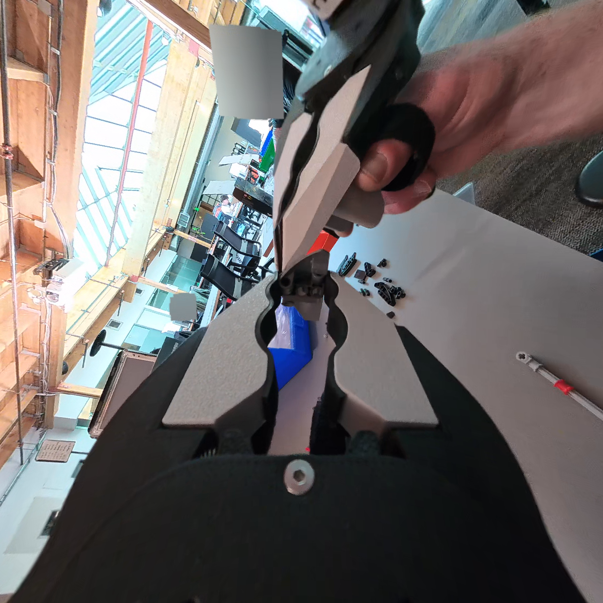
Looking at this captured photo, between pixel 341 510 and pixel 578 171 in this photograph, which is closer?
pixel 341 510

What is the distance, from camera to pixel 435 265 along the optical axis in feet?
1.021

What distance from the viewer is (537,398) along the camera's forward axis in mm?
187

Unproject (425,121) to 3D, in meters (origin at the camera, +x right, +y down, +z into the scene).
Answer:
(0.061, -0.088, 0.124)

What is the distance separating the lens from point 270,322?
104 mm

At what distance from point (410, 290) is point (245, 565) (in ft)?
1.099

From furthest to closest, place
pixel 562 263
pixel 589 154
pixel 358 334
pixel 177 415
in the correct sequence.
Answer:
pixel 589 154
pixel 562 263
pixel 358 334
pixel 177 415

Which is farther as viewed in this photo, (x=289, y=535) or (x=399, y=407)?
(x=399, y=407)

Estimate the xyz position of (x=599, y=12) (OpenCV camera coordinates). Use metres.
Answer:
(0.153, -0.149, 0.130)

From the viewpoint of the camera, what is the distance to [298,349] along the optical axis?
1.523 feet

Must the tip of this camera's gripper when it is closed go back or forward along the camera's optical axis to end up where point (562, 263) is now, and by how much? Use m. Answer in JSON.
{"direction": "forward", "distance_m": 0.051}

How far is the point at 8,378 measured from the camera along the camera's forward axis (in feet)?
15.243

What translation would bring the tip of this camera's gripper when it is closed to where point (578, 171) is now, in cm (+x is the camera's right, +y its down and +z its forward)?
(96.0, -43.3, 72.5)

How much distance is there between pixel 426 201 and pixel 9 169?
12.994 ft

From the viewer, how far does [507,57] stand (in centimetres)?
13.5

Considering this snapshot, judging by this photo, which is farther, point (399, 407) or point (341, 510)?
point (399, 407)

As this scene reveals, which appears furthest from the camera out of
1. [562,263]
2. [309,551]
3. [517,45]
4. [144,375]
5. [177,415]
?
[144,375]

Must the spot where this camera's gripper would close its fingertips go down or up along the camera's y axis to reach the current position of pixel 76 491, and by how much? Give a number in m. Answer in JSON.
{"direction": "down", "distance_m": 0.053}

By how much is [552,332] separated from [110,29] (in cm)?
603.6

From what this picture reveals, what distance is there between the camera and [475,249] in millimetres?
271

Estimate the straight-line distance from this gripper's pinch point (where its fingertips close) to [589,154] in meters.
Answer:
1.313

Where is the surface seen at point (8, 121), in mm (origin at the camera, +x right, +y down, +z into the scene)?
(-2741, -1682, 2363)

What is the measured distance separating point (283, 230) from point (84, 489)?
4.46 inches

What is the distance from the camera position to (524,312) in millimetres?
213

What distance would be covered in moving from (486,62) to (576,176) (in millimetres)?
1175

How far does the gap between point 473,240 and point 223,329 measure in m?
0.296

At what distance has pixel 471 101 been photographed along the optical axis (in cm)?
14.0
